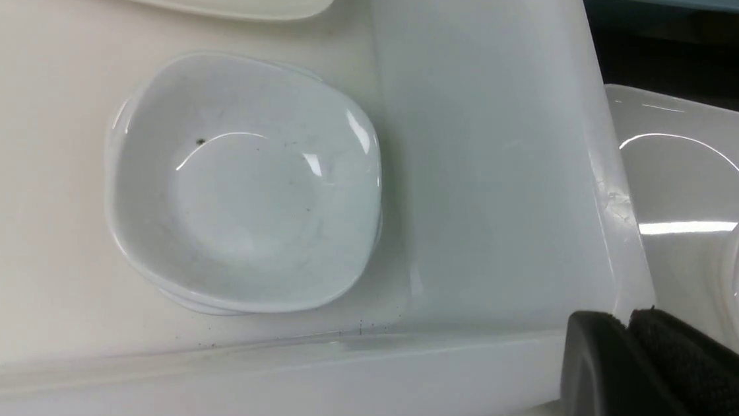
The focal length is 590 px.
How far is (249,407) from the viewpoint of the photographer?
6.29 inches

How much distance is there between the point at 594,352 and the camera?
99 mm

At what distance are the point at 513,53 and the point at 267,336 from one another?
18.3 cm

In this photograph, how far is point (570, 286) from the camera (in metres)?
0.237

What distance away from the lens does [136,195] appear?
0.901ft

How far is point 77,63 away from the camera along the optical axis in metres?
0.310

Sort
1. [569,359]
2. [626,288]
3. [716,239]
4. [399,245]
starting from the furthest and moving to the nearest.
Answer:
[716,239] > [399,245] > [626,288] > [569,359]

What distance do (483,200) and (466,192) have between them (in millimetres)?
15

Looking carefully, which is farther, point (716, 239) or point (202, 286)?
point (716, 239)

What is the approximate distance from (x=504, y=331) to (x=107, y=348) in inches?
7.08

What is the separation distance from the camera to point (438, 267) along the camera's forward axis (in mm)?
328

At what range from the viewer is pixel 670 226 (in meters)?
0.436

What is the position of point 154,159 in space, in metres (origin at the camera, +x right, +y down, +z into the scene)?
(-0.102, -0.023, 0.287)

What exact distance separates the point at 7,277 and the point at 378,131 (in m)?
0.207

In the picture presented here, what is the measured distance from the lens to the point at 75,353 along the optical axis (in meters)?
0.271

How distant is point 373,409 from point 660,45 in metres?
0.437

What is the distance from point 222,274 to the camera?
285 mm

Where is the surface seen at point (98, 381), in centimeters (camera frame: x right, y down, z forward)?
(-6.8, 4.4, 15.3)

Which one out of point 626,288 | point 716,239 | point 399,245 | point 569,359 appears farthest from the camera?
point 716,239

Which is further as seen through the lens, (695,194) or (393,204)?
(695,194)

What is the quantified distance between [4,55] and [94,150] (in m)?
0.063

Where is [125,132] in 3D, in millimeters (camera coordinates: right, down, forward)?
(-109, -34, 273)

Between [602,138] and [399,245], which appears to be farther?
[399,245]
